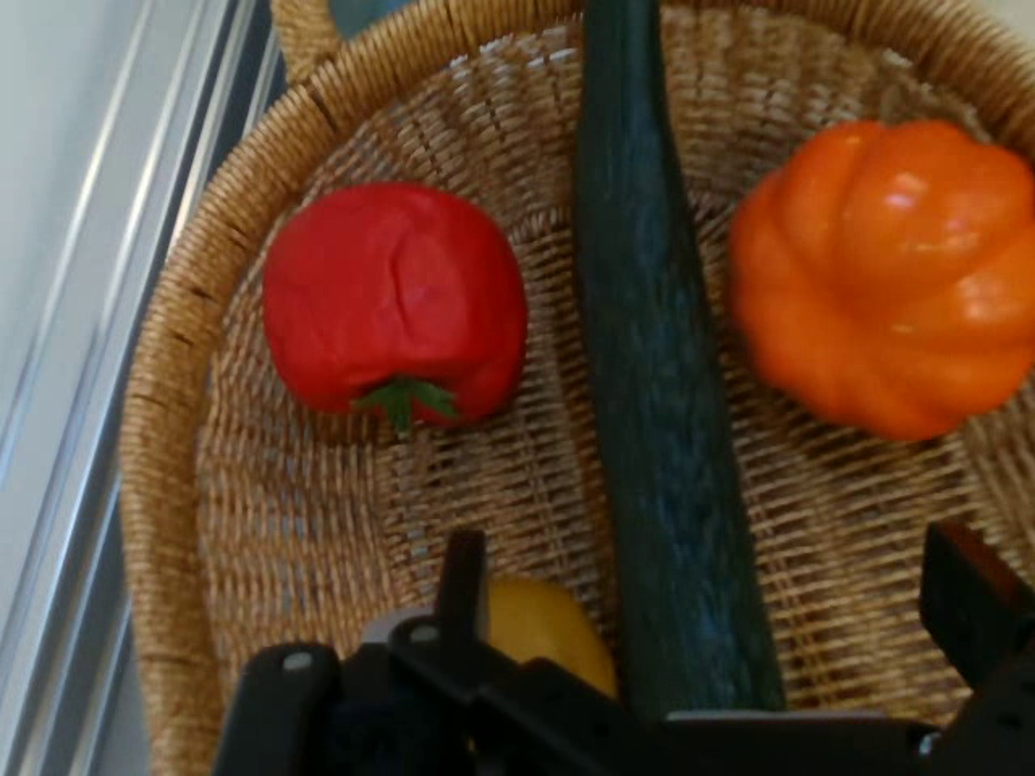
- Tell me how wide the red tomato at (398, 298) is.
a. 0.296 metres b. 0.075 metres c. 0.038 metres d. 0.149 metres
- b.
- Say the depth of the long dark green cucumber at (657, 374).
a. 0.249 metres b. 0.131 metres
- a.
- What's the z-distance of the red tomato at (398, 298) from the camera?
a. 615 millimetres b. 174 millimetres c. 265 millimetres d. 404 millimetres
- c.
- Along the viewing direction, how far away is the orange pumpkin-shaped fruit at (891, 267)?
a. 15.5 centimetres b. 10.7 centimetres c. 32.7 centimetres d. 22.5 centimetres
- d.
